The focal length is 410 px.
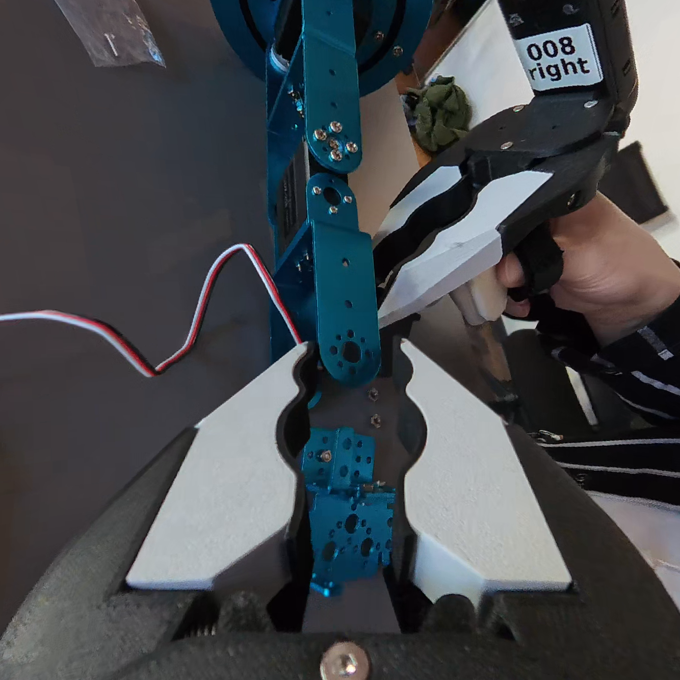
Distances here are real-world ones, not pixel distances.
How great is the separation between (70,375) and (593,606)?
160 millimetres

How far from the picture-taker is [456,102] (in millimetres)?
2843

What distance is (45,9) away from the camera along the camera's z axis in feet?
0.685

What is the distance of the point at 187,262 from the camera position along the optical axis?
193 millimetres

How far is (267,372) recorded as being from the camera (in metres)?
0.115

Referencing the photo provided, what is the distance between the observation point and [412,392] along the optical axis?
0.340 ft

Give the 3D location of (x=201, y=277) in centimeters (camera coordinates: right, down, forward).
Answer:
(-6.2, -2.7, 19.3)

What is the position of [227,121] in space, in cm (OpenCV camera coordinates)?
(-6.3, -12.1, 25.0)

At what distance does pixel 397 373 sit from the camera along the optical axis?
4.86 inches

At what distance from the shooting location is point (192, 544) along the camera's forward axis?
0.067m

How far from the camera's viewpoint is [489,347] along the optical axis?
228.7 cm

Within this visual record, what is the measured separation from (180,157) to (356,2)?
115 mm

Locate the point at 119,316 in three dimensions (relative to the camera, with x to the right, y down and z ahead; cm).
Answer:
(-8.5, -0.7, 16.4)

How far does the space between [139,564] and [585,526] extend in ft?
0.246

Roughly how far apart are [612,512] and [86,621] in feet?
1.061

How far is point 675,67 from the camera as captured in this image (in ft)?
6.506
